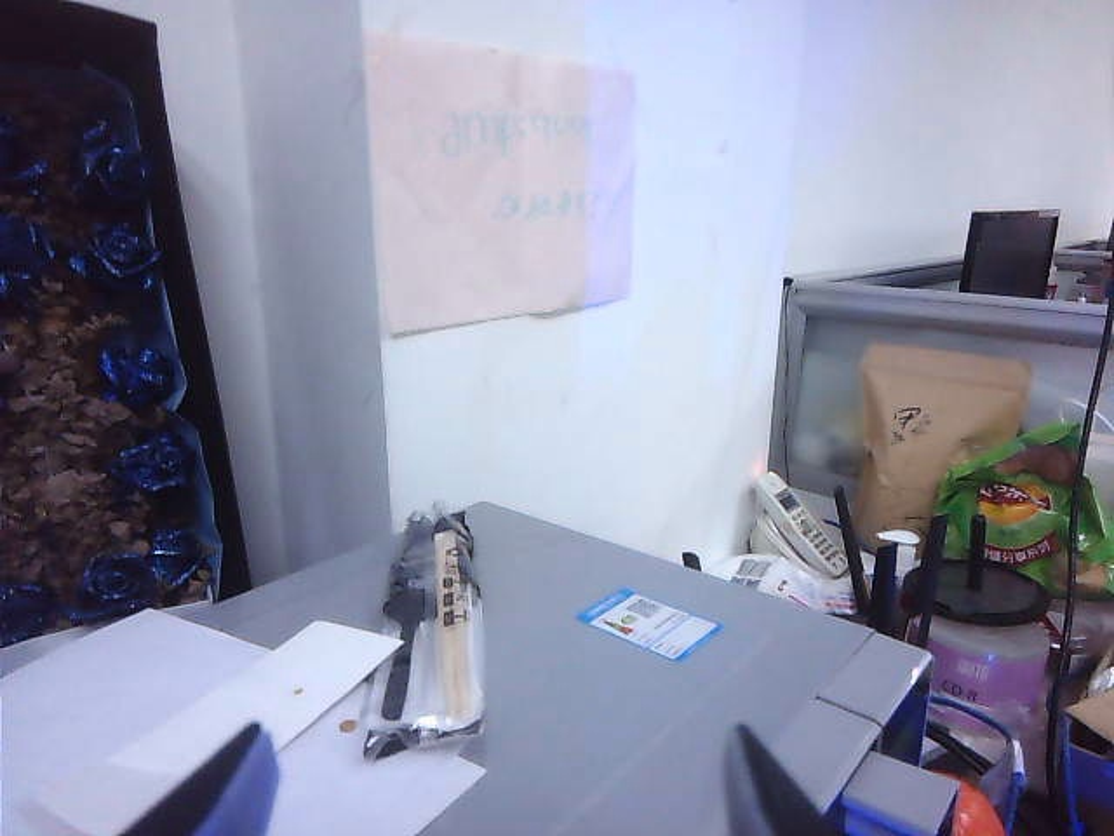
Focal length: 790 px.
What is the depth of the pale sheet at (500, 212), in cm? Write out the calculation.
True size ≈ 21.0 cm
Edges: (500, 49), (500, 317)
Size in pixels = 317 − 49 = 268 px
Depth = focal length × true size ÷ size in pixels = 790 × 21.0 ÷ 268 = 61.9 cm
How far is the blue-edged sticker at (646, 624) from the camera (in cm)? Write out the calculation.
True size ≈ 6.2 cm
Edges: (596, 606), (701, 644)
Size in pixels = √((701 − 596)² + (644 − 606)²) = 112 px
Depth = focal length × true size ÷ size in pixels = 790 × 6.2 ÷ 112 = 43.7 cm
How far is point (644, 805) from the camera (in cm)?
29.0
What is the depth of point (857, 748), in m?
0.33
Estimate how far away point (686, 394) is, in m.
0.90
